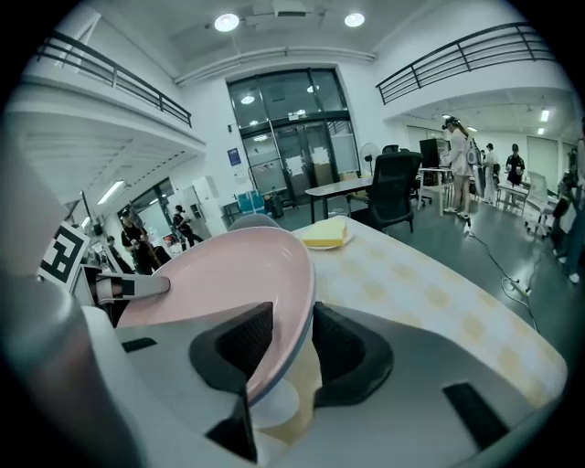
point (262, 119) z distance from camera: 3.24 m
point (260, 141) camera range: 3.45 m
point (247, 257) distance from lens: 0.15 m
